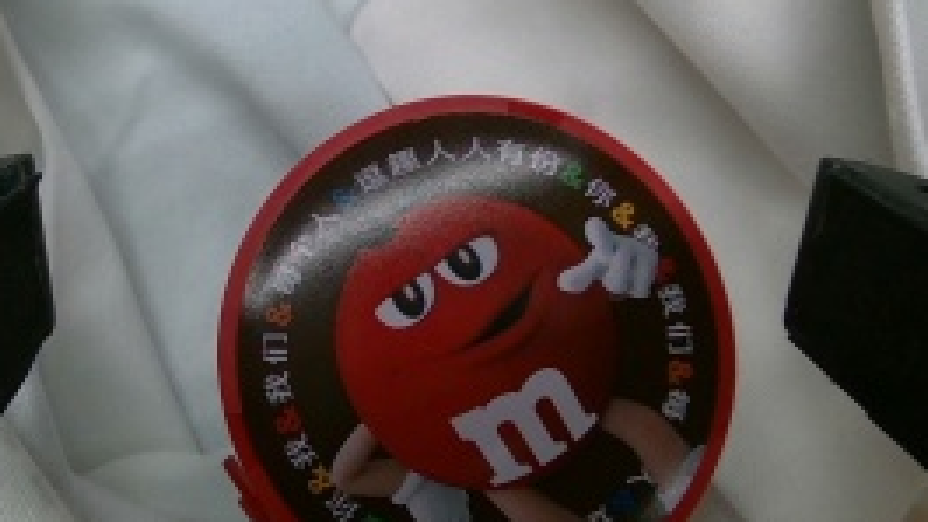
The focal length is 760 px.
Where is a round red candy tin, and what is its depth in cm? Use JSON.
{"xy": [478, 331], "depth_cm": 9.1}
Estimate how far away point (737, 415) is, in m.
0.142
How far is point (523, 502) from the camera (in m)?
0.089
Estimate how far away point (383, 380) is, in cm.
9.1
